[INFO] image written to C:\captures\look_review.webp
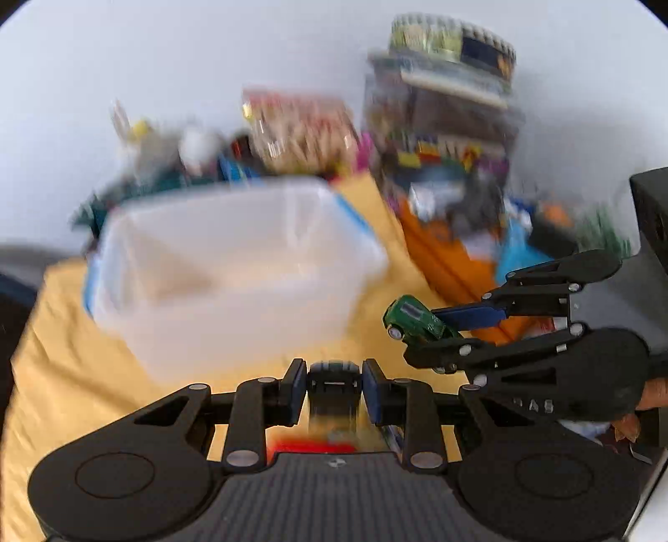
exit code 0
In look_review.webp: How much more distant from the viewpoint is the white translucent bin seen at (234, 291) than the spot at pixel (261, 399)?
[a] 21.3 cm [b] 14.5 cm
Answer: [b]
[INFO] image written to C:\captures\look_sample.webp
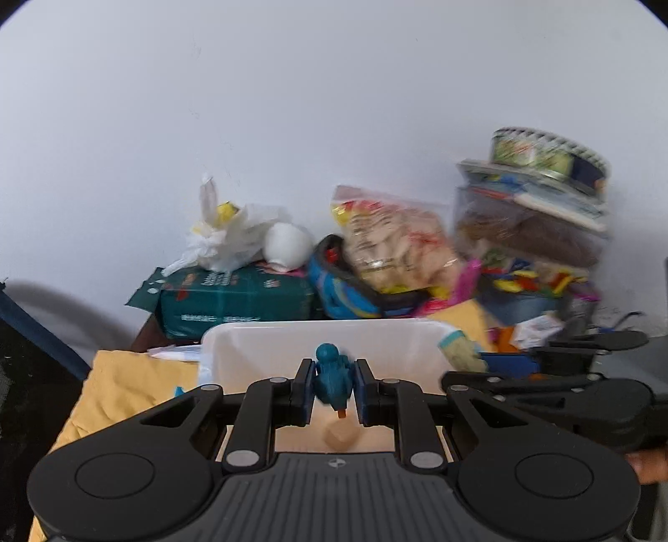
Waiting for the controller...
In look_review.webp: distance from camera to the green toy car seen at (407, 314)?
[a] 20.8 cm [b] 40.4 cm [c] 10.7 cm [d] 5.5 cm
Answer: [a]
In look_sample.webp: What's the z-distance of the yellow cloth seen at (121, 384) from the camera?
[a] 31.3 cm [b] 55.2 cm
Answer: [a]
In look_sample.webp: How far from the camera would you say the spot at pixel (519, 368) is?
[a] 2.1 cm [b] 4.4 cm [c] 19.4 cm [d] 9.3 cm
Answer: [c]
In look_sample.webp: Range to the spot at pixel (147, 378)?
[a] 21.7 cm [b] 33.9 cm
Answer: [b]
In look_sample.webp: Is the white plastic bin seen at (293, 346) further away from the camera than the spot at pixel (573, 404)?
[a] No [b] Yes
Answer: [b]
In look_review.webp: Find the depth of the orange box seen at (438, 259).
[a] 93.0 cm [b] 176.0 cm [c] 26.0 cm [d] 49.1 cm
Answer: [d]
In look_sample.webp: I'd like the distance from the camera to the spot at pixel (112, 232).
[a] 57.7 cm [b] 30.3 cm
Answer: [a]
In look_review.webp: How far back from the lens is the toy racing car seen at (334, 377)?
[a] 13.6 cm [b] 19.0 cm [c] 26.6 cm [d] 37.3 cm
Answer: [a]
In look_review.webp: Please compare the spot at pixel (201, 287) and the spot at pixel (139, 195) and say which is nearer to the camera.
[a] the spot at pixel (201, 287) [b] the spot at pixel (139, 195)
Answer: [a]
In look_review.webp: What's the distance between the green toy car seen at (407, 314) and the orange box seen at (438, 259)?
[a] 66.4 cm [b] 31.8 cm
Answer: [b]
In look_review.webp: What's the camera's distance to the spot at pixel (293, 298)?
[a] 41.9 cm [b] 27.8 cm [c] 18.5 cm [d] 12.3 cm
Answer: [b]
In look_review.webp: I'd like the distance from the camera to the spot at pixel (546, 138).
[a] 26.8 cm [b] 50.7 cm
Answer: [b]
